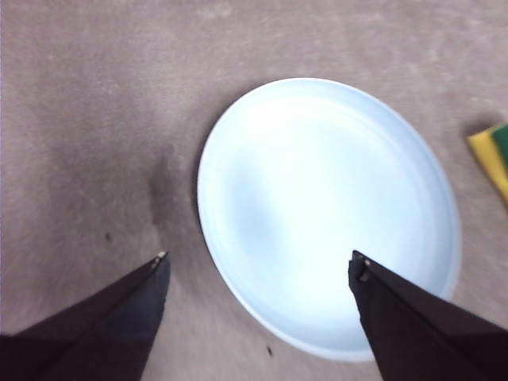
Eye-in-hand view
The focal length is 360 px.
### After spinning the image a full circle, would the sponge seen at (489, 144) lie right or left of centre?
right

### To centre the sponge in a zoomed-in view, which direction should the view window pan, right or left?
right

